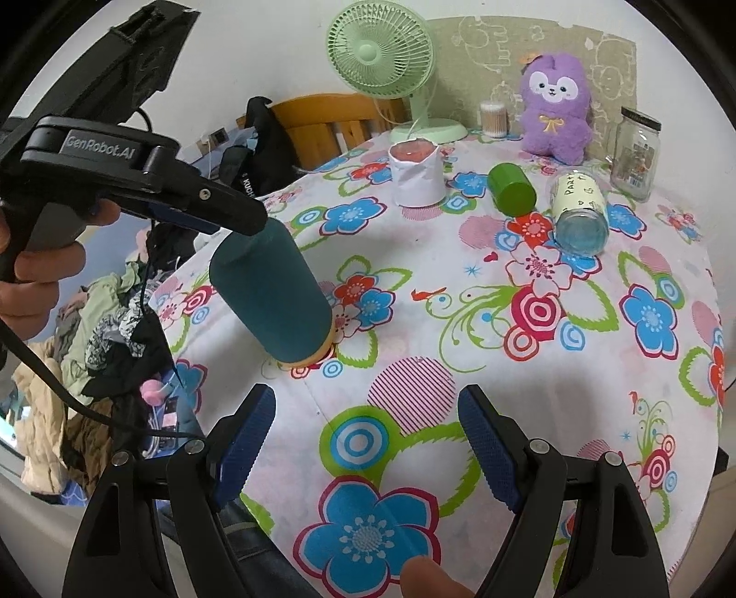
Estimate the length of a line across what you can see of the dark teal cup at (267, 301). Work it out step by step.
Real span ≈ 6.0 cm
Edge pixels: (237, 318), (313, 275)
Apparent span = √((313 - 237)² + (318 - 275)²) = 87 px
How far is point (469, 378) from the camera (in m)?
0.184
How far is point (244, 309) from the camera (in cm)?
17.0
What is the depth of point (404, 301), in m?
0.242
